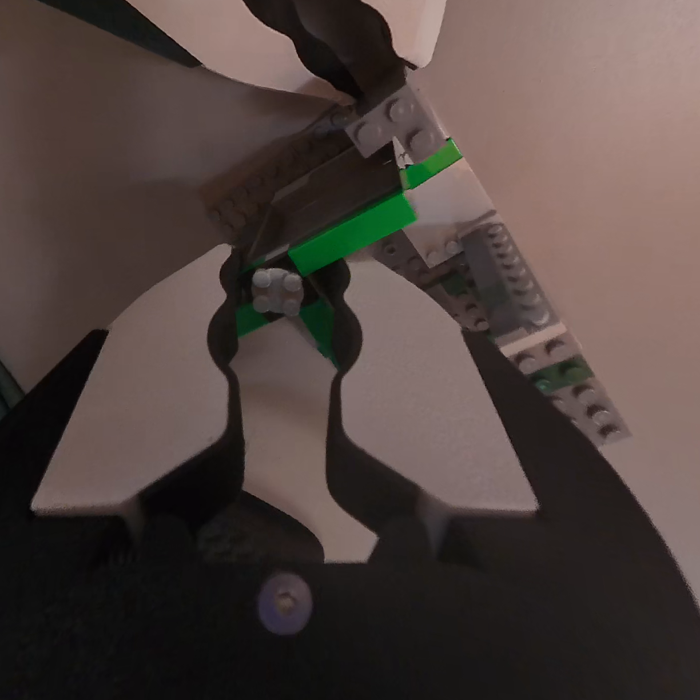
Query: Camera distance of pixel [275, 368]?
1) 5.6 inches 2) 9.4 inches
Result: 2)
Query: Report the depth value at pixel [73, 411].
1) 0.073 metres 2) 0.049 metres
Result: 1)
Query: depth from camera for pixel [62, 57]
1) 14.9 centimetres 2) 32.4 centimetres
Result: 1)
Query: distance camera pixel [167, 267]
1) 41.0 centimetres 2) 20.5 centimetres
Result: 2)
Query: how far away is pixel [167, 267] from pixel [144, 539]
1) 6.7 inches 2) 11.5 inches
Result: 1)
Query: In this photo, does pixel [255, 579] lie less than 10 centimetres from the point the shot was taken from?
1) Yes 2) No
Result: 1)
